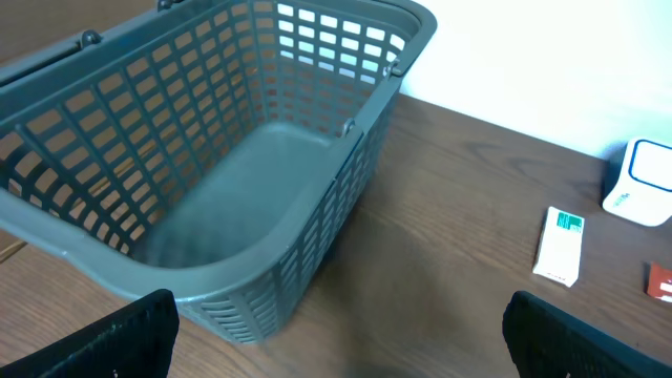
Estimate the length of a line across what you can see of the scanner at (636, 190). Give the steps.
Real span ≈ 13.9 cm
Opposite edges: (636, 139), (636, 223)
Apparent span = 223 - 139 = 84 px
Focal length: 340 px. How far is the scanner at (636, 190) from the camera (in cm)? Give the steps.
Depth = focal length × real span / apparent span = 340 × 13.9 / 84 = 56.3 cm
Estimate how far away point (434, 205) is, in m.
0.57
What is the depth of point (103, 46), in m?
0.33
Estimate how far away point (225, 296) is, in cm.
18.3
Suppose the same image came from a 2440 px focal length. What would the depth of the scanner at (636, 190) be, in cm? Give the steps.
Depth = focal length × real span / apparent span = 2440 × 13.9 / 84 = 403.8 cm
